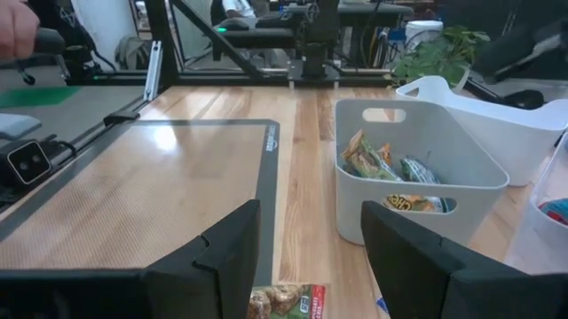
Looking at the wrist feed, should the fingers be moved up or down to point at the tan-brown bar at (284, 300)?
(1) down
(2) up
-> 1
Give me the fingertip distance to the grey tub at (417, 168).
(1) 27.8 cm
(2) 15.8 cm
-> 1
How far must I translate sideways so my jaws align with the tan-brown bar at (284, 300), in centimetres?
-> left by 1.1 cm
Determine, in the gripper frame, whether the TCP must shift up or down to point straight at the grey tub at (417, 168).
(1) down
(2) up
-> 1
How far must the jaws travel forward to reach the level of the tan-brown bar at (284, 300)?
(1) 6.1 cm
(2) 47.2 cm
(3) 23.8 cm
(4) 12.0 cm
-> 1
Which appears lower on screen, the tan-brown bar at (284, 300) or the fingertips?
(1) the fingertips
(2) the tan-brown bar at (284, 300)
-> 2
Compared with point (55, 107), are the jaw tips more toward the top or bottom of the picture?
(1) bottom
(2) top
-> 1
